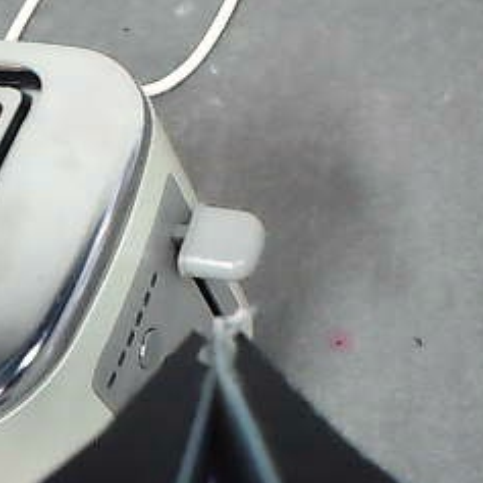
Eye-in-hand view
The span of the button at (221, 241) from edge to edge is 2.8 cm.
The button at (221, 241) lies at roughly 32.4 cm from the camera.
